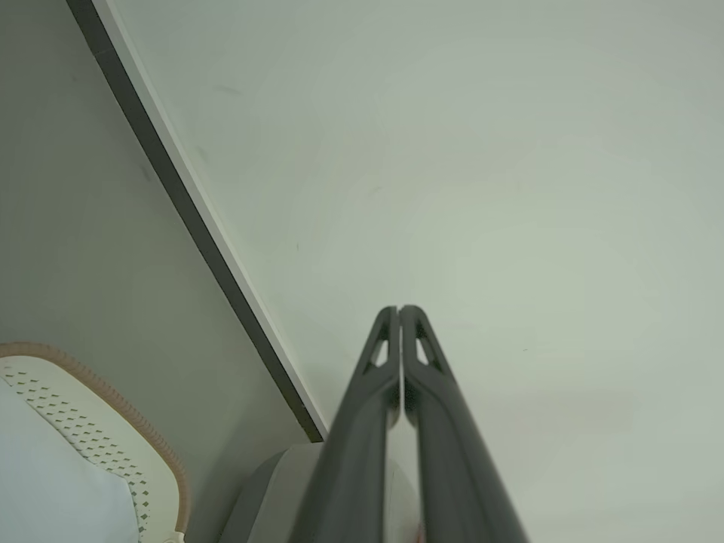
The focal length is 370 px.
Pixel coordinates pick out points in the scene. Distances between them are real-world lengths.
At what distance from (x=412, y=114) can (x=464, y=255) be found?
0.859 feet

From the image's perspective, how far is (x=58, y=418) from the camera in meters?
0.397

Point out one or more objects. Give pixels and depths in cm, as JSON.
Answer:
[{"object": "basket", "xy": [98, 430], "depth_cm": 40.5}]

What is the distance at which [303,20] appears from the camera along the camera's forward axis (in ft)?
1.764

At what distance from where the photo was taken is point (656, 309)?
2.174ft

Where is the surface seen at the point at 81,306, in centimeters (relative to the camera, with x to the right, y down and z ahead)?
(-38.5, 4.9, 52.5)

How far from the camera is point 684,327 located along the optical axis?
66.8 centimetres

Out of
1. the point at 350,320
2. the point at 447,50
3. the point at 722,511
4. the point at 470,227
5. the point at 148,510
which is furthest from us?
the point at 722,511

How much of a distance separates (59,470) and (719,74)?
3.187ft

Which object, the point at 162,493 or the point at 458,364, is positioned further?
the point at 458,364

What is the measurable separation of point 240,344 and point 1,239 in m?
0.459

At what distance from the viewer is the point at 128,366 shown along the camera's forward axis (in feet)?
1.880

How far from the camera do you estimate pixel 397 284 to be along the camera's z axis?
0.730 meters

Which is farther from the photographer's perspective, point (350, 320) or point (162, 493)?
point (350, 320)

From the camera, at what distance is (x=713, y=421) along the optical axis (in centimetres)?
77.3

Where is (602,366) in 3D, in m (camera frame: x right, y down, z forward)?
(0.523, 0.207, 0.748)

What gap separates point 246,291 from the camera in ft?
2.579

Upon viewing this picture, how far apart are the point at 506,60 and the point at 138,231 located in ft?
2.079
